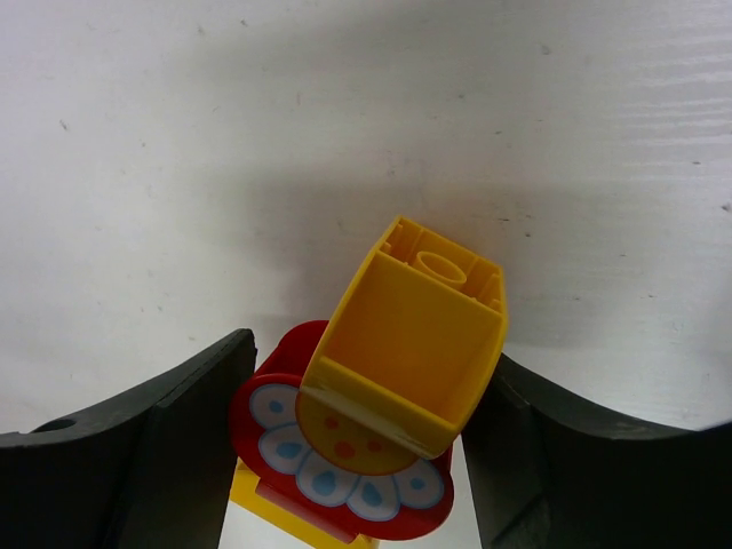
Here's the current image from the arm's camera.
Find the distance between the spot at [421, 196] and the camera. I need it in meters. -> It's 0.133 meters away.
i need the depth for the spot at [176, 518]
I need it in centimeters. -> Looks like 8.8 centimeters.
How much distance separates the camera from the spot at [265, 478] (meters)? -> It's 0.122 meters away.
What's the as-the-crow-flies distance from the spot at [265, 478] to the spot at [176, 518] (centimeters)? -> The distance is about 3.6 centimeters.
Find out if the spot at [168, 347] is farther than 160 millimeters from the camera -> Yes.
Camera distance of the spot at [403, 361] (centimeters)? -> Looks like 9.7 centimeters.
